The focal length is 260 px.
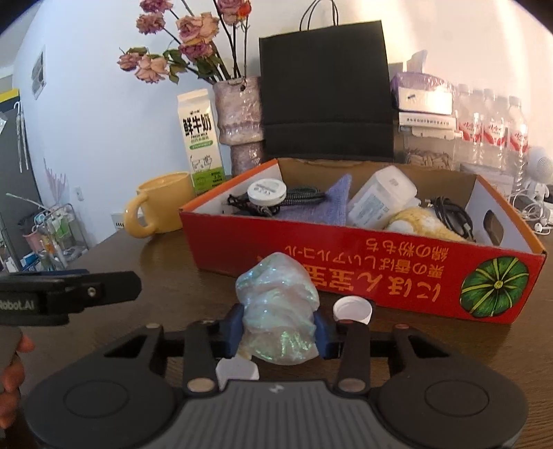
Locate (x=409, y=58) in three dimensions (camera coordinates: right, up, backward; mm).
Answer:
(277, 402, -374)

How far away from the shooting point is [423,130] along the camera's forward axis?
0.34 metres

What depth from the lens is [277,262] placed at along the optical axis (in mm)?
143

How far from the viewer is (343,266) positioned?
0.622 ft

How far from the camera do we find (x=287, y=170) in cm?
41.3

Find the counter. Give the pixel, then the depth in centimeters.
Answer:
(166, 266), 29.6 centimeters

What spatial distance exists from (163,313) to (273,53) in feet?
1.61

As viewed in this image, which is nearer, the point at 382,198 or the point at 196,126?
the point at 382,198

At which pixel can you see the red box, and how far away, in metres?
[363,256], 0.177 metres

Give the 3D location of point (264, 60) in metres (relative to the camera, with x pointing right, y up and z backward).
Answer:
(-0.026, 0.375, -0.412)

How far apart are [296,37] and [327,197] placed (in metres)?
0.35

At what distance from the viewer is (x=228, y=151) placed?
0.61 metres

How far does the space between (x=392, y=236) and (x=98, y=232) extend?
1.61 m

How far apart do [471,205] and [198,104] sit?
1.761 feet

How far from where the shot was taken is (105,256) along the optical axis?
1.132ft

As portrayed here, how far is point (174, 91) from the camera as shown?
632 mm

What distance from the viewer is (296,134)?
1.542ft

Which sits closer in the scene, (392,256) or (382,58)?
(392,256)

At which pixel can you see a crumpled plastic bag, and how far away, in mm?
(278,307), 123 mm

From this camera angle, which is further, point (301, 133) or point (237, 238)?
point (301, 133)
